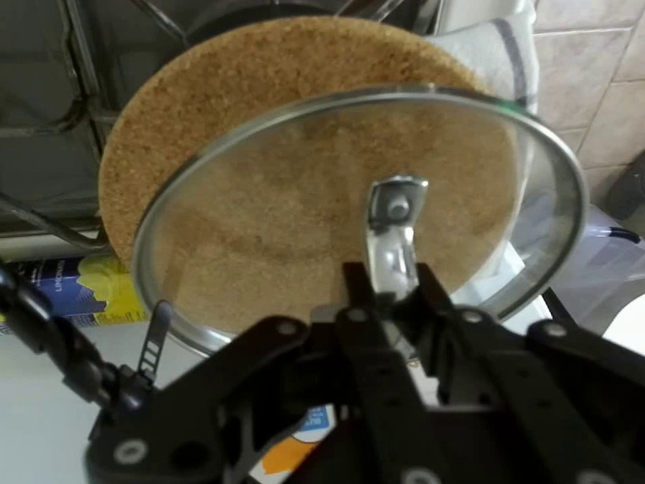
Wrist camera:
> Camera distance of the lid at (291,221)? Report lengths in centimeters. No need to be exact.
19 centimeters
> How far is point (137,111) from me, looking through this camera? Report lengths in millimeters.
169 millimeters
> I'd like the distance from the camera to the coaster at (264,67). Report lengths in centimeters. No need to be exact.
16 centimeters
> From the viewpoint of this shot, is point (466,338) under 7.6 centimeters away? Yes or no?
No
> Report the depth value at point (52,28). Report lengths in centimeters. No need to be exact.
27 centimeters
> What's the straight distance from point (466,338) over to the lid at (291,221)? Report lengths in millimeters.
92 millimeters
